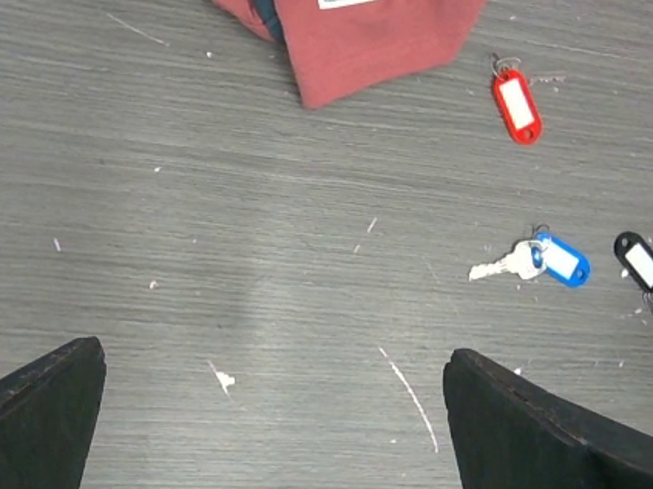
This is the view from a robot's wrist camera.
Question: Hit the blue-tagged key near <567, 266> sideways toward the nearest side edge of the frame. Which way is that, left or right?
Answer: right

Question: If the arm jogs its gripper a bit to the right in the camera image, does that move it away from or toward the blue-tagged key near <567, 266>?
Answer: toward

